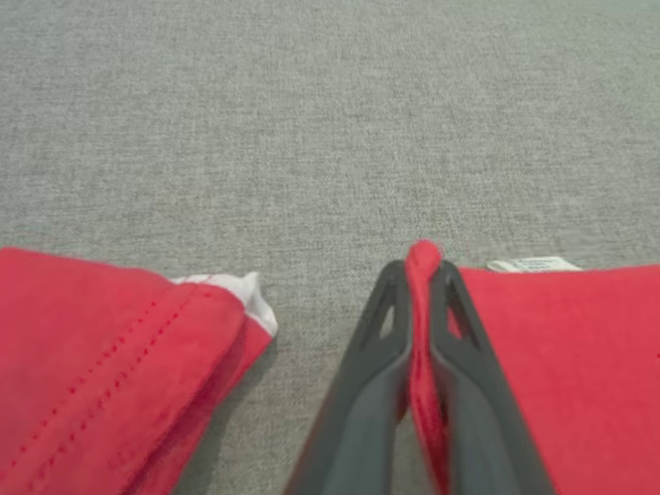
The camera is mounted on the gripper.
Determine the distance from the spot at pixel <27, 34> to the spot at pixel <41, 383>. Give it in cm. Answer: 17.8 centimetres
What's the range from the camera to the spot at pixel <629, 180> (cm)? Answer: 17.1 centimetres
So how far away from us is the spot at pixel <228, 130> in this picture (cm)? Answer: 18.2 centimetres
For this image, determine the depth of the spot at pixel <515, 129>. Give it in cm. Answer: 18.3 centimetres
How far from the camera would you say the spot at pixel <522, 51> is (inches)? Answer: 8.3 inches
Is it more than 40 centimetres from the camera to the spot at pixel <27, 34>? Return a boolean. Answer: False
